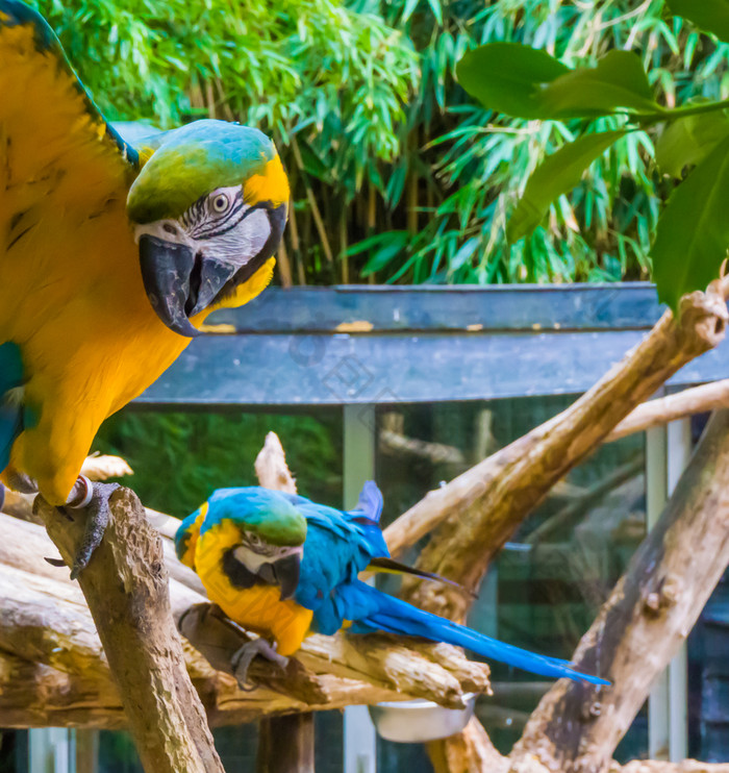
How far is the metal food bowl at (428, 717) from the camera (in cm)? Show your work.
Opposite edges: (372, 721), (473, 711)
Real span ≈ 17.0 cm
Apparent span = √((473 − 372)² + (721 − 711)²) = 101 px
Focal length ≈ 3310 px
Depth = focal length × real span ÷ apparent span = 3310 × 17.0 ÷ 101 = 557.1 cm
